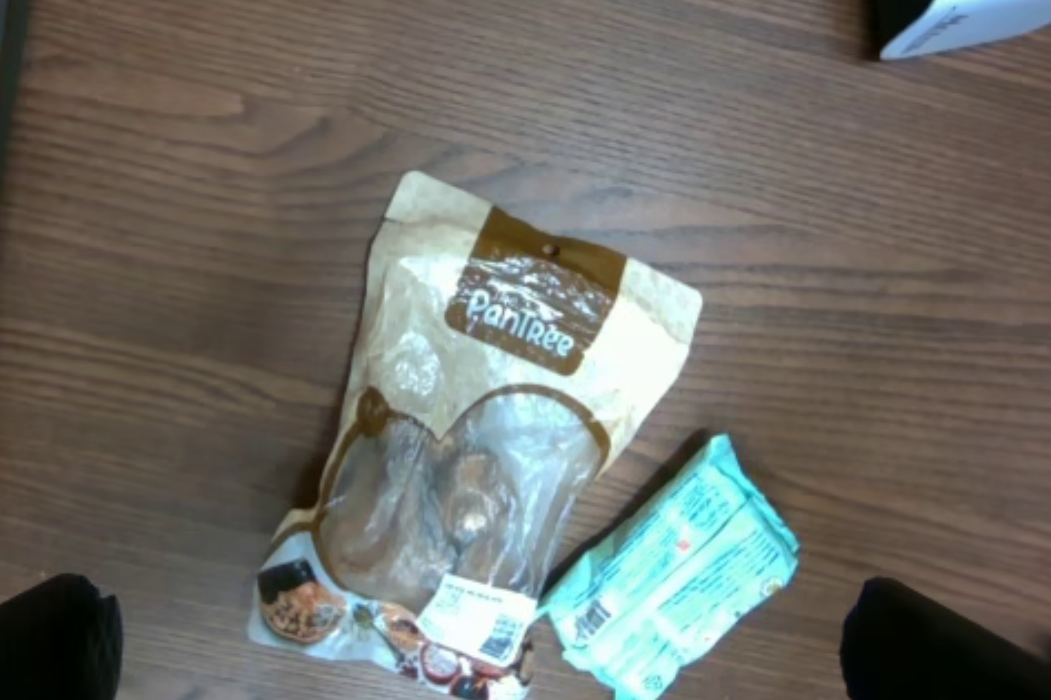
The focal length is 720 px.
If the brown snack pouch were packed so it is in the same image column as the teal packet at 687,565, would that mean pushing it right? yes
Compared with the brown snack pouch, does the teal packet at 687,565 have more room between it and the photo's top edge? yes
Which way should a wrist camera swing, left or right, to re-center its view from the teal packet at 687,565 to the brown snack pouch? left
